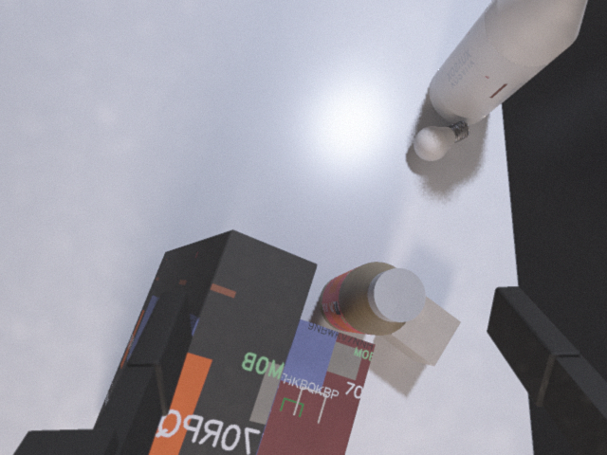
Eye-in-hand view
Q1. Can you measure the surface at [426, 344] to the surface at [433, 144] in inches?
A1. 7

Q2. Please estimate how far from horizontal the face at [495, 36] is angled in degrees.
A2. 90

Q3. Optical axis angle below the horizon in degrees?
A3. 76

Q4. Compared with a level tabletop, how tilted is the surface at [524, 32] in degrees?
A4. 61

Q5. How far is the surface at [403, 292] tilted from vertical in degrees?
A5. 90

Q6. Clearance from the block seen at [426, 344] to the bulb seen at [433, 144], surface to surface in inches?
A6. 5

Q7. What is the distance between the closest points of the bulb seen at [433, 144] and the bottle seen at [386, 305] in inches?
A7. 5

